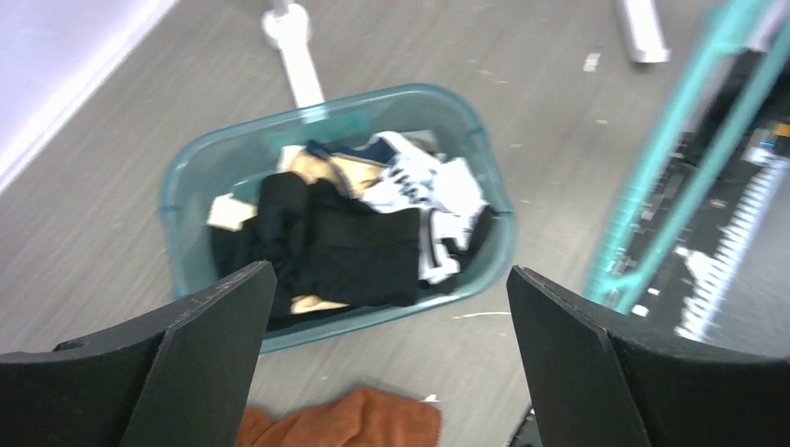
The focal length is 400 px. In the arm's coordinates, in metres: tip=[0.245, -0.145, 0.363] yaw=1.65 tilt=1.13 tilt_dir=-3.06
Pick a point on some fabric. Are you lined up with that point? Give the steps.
Fabric: pixel (374, 418)
Spot straight below the gripper: (397, 311)
Gap right in the image ~ -0.027 m
Gap up in the image ~ -0.112 m
Image right, in the arm's axes = (cos(yaw), sin(yaw)) = (cos(1.65), sin(1.65)) = (-0.079, 0.997)
Image up, in the arm's axes = (-sin(yaw), cos(yaw)) = (-0.997, -0.079)
Move = gap right * image right + gap up * image up = -0.027 * (-0.079, 0.997) + (-0.112) * (-0.997, -0.079) = (0.114, -0.018) m
Goal = tip + move = (0.245, -0.145) + (0.114, -0.018) = (0.359, -0.163) m
Distance to move = sqrt(0.114**2 + (-0.018)**2) = 0.115 m
Lined up (within 0.02 m)? 0.115 >= 0.02, so no
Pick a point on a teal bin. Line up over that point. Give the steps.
Teal bin: pixel (221, 167)
Spot straight below the gripper: (397, 311)
Gap right in the image ~ -0.210 m
Gap up in the image ~ 0.170 m
Image right, in the arm's axes = (cos(yaw), sin(yaw)) = (cos(1.65), sin(1.65)) = (-0.079, 0.997)
Image up, in the arm's axes = (-sin(yaw), cos(yaw)) = (-0.997, -0.079)
Move = gap right * image right + gap up * image up = -0.210 * (-0.079, 0.997) + 0.170 * (-0.997, -0.079) = (-0.153, -0.223) m
Goal = tip + move = (0.245, -0.145) + (-0.153, -0.223) = (0.092, -0.368) m
Distance to move = sqrt((-0.153)**2 + (-0.223)**2) = 0.270 m
Lined up before the move (within 0.02 m)? 0.270 >= 0.02, so no
